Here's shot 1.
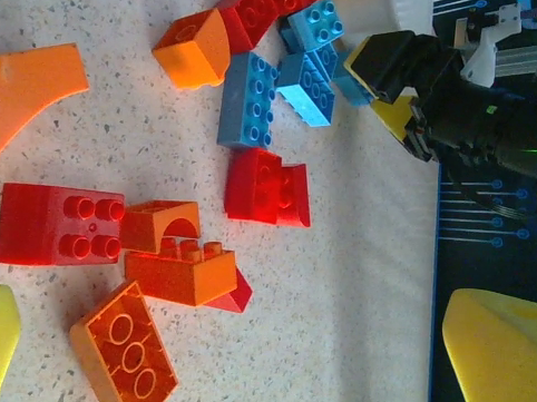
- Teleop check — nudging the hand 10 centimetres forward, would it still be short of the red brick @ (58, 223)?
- Nope.
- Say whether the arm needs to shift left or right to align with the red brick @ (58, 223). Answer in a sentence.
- Relative to my fingers, the red brick @ (58, 223) is on my left.
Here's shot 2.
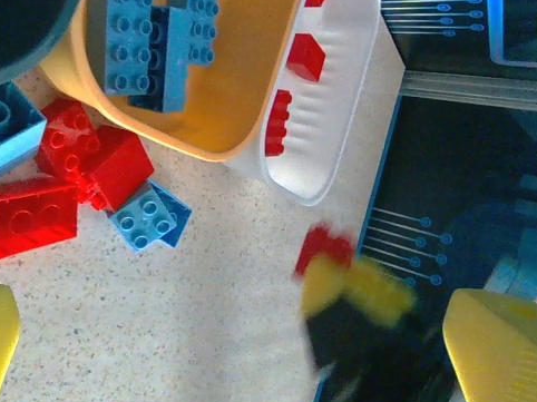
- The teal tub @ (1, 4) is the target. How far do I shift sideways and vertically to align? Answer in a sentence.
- Pointing the fingers straight at the teal tub @ (1, 4) calls for a shift of 9.8 centimetres to the left and 4.4 centimetres up.
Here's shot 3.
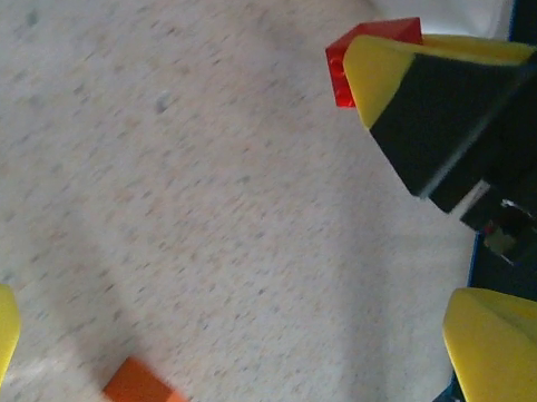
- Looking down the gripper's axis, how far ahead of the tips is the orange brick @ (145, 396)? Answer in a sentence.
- Projected onto the approach axis, the distance from the fingertips to the orange brick @ (145, 396) comes to 4.3 centimetres.
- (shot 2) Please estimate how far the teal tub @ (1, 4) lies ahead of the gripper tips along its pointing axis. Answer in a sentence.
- Ignoring sideways offset, the teal tub @ (1, 4) is ahead of the fingertips along the gripper's axis by 12.2 centimetres.
